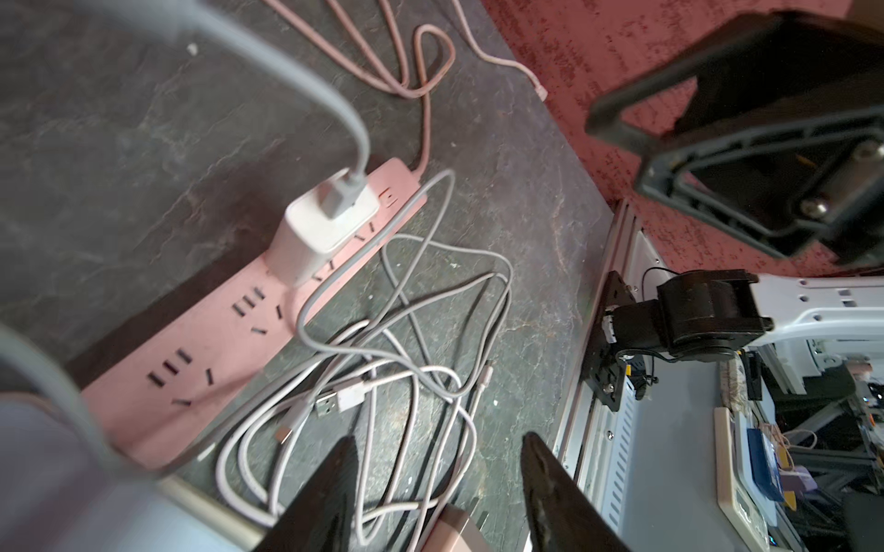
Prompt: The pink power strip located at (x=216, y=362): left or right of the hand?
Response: left

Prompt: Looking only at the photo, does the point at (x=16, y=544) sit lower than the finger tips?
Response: yes

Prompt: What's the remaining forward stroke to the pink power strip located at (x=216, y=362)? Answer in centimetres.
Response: 6

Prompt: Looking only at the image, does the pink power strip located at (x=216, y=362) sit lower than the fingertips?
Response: no

